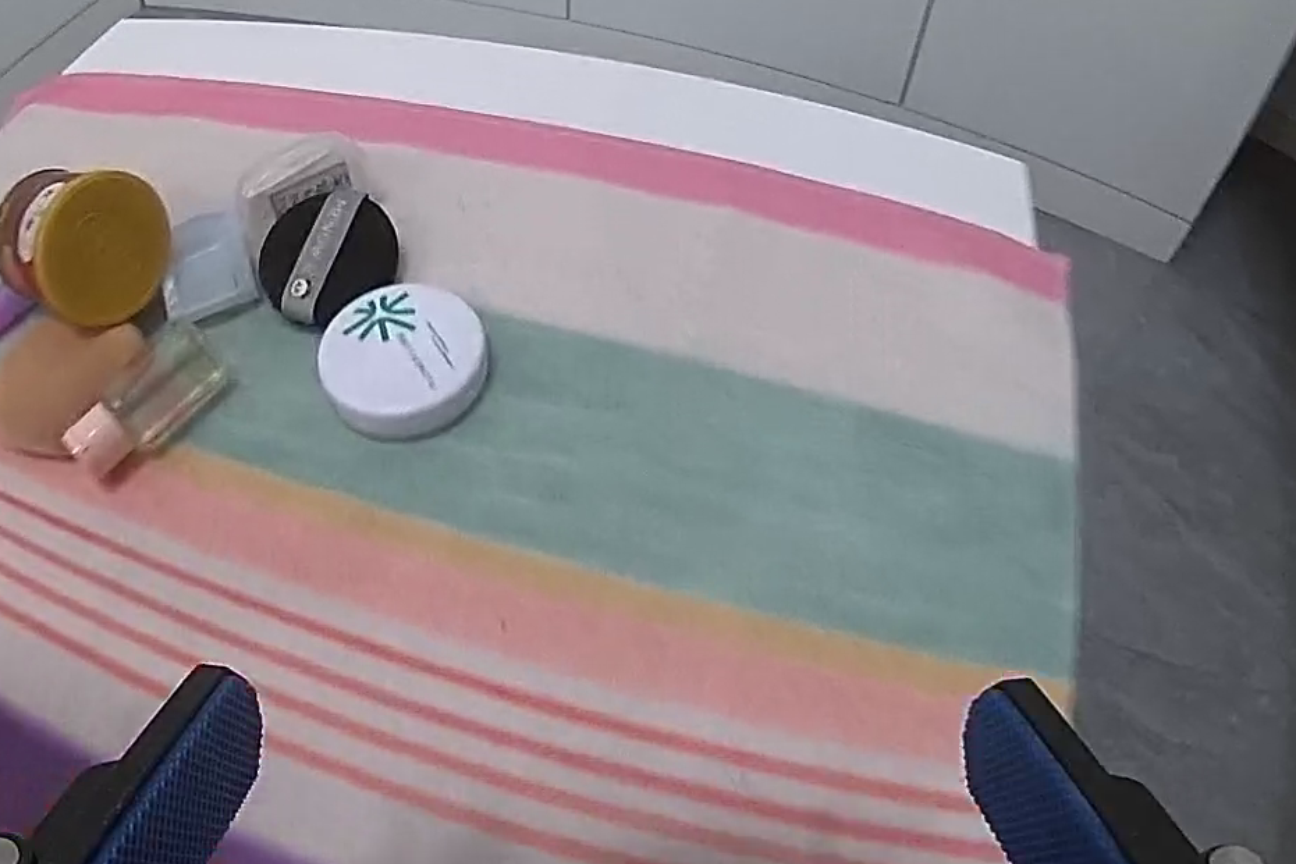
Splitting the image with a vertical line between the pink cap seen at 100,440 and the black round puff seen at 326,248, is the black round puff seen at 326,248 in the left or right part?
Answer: Right.
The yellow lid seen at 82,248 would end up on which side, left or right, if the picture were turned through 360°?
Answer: Left.
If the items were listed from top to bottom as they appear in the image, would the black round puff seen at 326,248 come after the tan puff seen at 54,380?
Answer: No.
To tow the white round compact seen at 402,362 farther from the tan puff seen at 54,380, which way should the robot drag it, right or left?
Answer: Right.
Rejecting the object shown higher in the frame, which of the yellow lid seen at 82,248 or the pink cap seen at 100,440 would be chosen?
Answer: The pink cap.
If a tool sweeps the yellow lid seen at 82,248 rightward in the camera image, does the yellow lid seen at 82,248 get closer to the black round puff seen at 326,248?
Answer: Yes.
